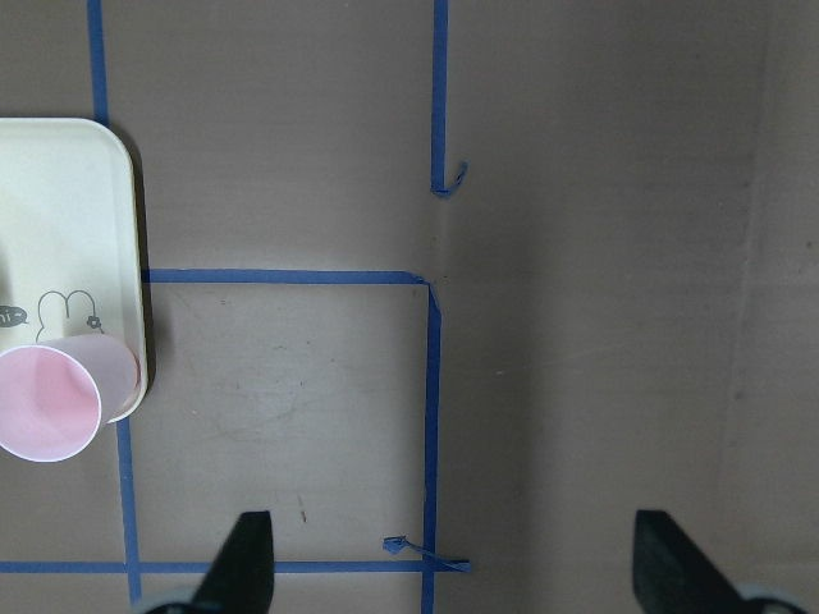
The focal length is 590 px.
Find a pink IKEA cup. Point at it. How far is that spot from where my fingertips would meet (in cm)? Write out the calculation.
Where the fingertips would meet: pixel (458, 522), depth: about 16.0 cm
Pink IKEA cup: pixel (64, 386), depth: about 44.4 cm
Forward = object depth - fingertip depth = 44.4 - 16.0 = 28.4 cm
Right of the fingertips: about -27.3 cm
Down from the fingertips: about 0.1 cm
Total distance = sqrt(forward^2 + right^2 + down^2) = sqrt(28.4^2 + (-27.3)^2 + 0.1^2) = 39.4 cm
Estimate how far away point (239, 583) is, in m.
0.12
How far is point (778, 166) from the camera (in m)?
0.44
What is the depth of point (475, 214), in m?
0.44
